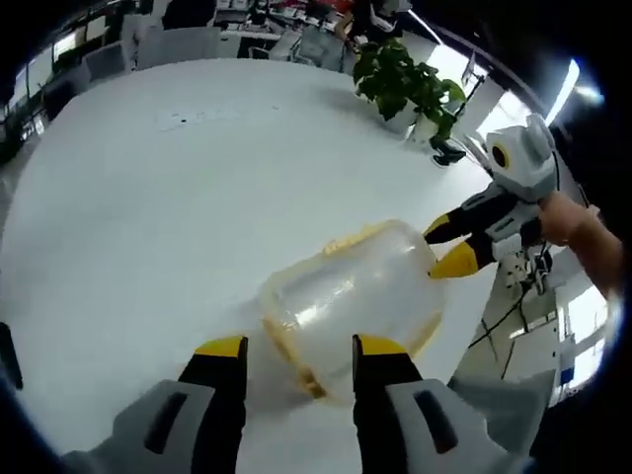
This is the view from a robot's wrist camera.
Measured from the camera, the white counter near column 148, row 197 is 20.2 cm away.
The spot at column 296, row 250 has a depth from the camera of 23.5 cm.
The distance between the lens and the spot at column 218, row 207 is 23.0 cm.
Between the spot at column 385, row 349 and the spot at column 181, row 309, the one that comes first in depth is the spot at column 385, row 349.
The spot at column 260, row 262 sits 21.4 cm from the camera.
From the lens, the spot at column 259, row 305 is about 19.0 cm away.
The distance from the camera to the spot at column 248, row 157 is 28.8 cm.
